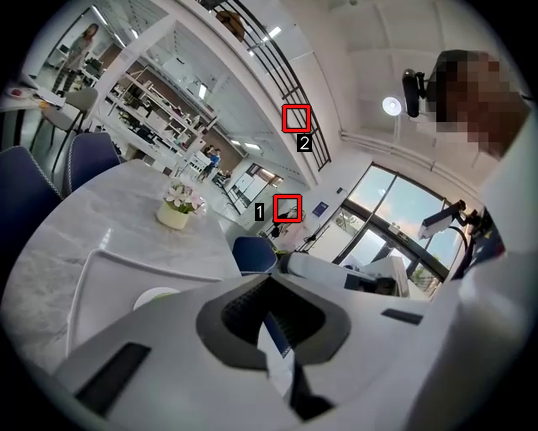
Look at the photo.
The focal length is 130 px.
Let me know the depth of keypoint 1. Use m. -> 4.14
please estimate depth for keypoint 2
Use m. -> 2.80
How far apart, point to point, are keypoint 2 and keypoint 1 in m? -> 2.68
